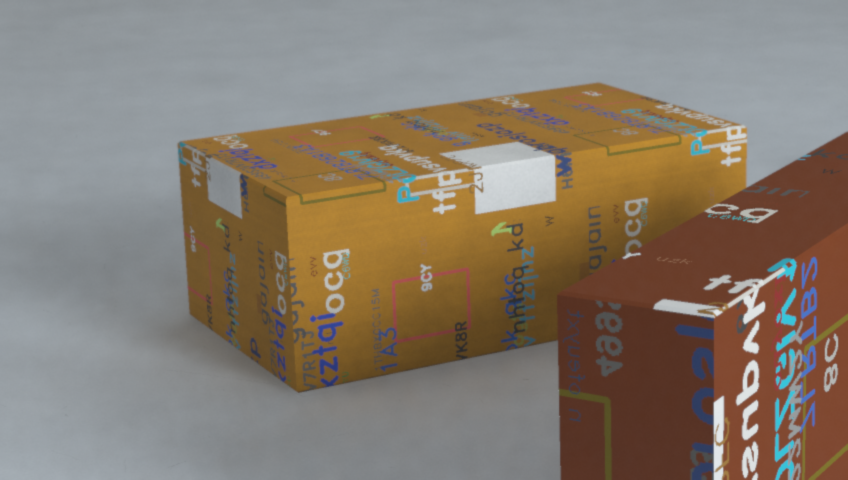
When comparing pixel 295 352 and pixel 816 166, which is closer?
pixel 816 166

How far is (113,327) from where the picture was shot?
27.27 inches

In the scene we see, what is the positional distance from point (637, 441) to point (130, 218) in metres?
0.431

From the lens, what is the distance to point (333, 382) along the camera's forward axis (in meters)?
0.626

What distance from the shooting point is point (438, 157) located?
25.49 inches

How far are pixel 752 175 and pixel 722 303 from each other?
445 millimetres

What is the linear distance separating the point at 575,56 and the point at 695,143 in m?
0.483

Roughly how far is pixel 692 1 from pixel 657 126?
65.6 cm

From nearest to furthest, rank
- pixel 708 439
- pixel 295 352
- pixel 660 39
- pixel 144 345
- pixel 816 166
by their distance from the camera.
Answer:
1. pixel 708 439
2. pixel 816 166
3. pixel 295 352
4. pixel 144 345
5. pixel 660 39

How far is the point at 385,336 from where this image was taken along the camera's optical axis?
2.069ft

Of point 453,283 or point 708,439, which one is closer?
point 708,439

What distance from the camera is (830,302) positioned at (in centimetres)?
48.0

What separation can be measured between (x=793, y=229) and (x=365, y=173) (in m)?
0.183

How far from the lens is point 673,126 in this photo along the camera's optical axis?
679mm

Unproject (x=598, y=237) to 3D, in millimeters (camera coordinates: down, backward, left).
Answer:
(-1, -659, -57)

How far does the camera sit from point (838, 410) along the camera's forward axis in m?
0.493

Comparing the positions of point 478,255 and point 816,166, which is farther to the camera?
point 478,255

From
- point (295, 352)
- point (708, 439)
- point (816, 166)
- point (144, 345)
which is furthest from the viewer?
point (144, 345)

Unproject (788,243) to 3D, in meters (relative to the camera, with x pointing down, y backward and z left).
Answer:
(0.001, -0.471, -0.085)

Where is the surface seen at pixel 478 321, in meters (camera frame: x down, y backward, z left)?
(0.026, -0.645, -0.017)

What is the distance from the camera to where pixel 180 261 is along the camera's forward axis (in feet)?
2.522

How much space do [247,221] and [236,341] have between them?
1.87 inches

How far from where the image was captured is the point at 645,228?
0.667 meters
